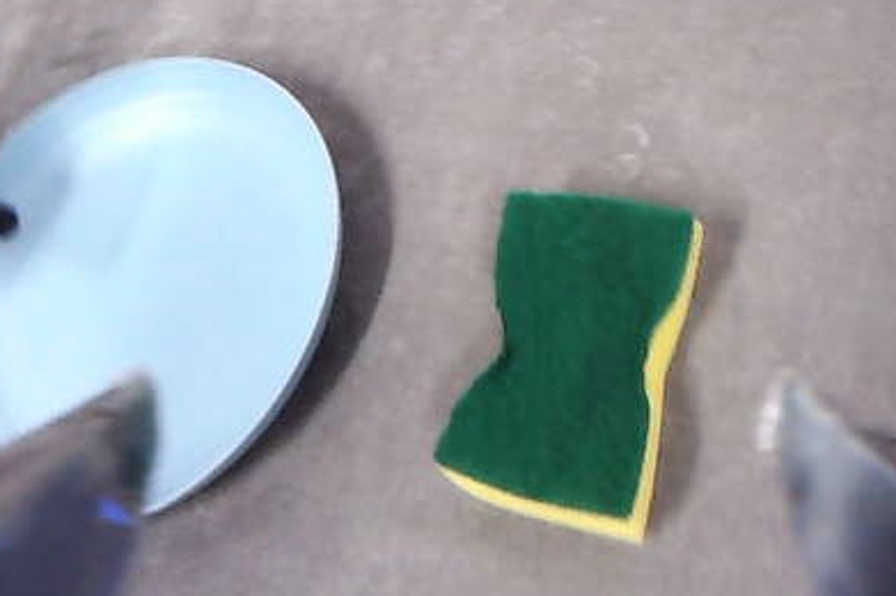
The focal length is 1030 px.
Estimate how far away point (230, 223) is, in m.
0.434
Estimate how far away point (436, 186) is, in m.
0.410
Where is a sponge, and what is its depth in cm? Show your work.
Position in the image: (571, 356)
Endpoints: (536, 516), (601, 195)
Size in pixels = √((601 − 536)² + (516 − 195)²) = 328 px
Actual size ≈ 10.4 cm
Depth = focal length × actual size ÷ size in pixels = 1030 × 10.4 ÷ 328 = 32.7 cm
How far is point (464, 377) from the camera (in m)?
0.371
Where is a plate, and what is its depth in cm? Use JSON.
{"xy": [156, 262], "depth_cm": 44.1}
